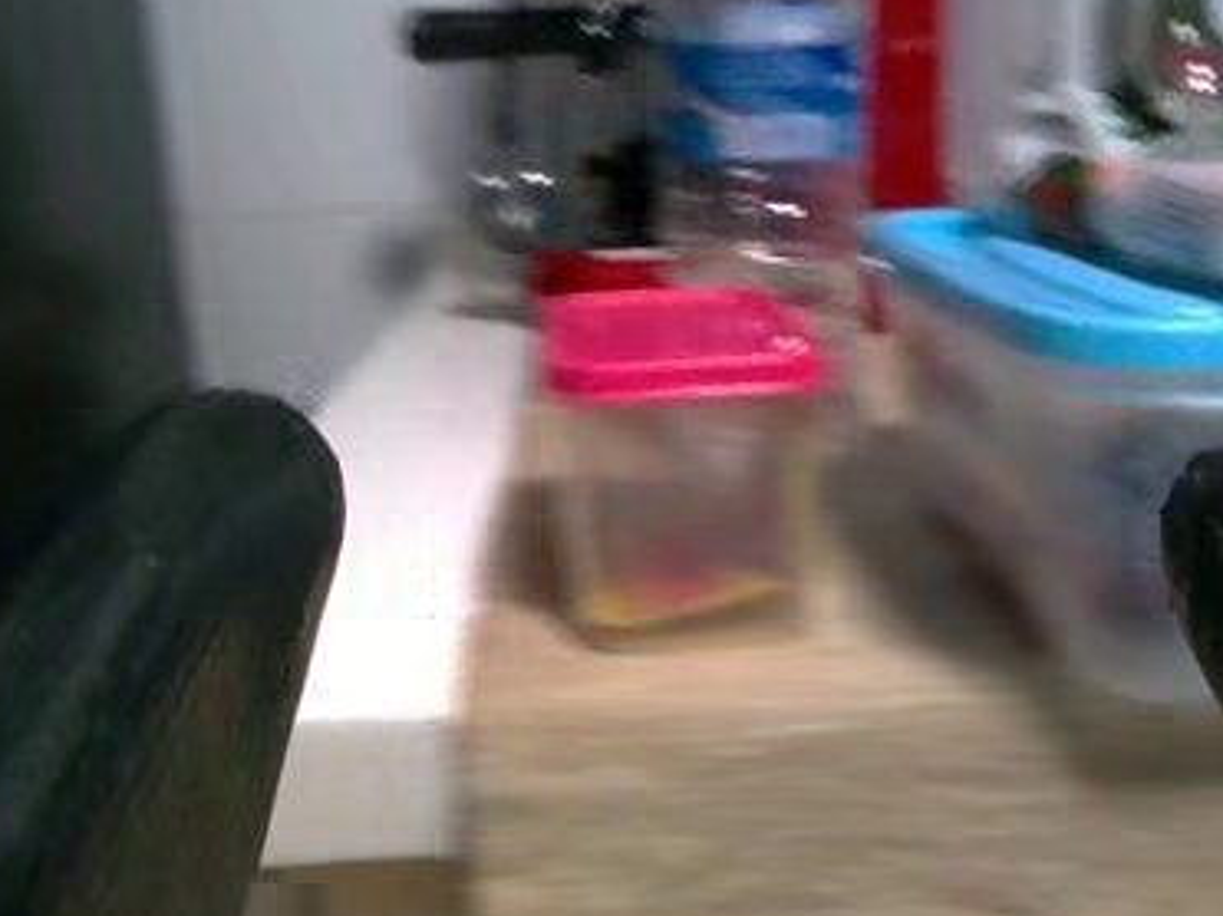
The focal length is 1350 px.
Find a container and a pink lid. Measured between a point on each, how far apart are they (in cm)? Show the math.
Container: at (687, 390), depth: about 26.9 cm
Pink lid: at (621, 347), depth: about 28.1 cm
Offset across the image: about 1.6 cm
Depth offset = 28.1 - 26.9 = 1.2 cm
Straight-line distance = sqrt(offset across the image^2 + depth offset^2) = sqrt(1.6^2 + 1.2^2) = 2.0 cm
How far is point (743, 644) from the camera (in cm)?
27.8
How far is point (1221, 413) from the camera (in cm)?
21.4
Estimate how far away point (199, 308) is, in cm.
81.8
